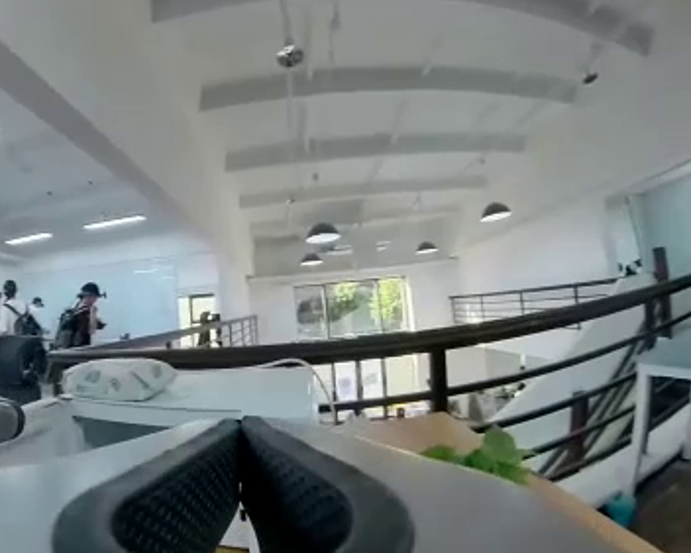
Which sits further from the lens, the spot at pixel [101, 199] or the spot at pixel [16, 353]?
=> The spot at pixel [101, 199]
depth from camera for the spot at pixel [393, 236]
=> 645 centimetres
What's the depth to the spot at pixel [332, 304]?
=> 590 centimetres
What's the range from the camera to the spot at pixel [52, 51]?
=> 67 centimetres
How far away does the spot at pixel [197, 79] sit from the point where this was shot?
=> 254 centimetres
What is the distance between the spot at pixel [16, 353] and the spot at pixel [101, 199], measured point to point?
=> 499 centimetres
